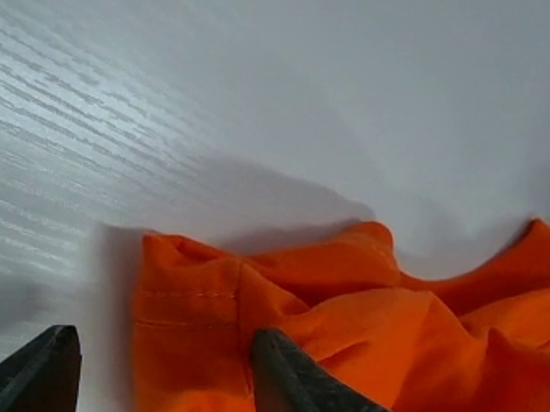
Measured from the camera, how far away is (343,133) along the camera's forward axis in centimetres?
20.1

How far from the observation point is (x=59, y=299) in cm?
14.1

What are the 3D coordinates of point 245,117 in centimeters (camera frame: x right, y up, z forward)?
(-0.8, 2.3, 17.0)

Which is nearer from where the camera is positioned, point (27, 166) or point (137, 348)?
point (27, 166)

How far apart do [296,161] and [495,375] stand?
0.385 feet

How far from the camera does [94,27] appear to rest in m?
0.134

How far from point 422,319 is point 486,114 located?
0.288ft

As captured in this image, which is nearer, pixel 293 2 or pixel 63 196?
pixel 63 196

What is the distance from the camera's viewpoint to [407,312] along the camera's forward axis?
8.01 inches

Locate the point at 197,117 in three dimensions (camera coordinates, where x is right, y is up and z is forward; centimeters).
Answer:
(-1.9, 2.2, 15.9)

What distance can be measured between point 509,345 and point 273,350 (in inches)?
5.88

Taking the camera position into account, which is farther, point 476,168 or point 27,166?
point 476,168

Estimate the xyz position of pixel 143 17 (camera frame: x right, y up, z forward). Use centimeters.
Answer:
(-2.9, 4.1, 14.2)

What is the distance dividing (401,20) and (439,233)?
3.38 inches

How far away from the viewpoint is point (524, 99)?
0.274 m

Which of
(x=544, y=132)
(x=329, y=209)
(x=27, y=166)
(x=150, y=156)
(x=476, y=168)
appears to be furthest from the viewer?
(x=544, y=132)

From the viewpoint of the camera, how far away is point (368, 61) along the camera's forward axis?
7.90 inches

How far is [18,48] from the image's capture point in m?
0.123

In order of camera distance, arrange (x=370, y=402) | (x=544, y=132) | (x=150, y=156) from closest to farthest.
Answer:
(x=370, y=402), (x=150, y=156), (x=544, y=132)

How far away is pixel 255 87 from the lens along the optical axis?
17.1cm

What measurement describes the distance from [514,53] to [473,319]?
10.1 cm

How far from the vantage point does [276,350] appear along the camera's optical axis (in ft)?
0.406

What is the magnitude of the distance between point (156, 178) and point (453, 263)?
6.14 inches
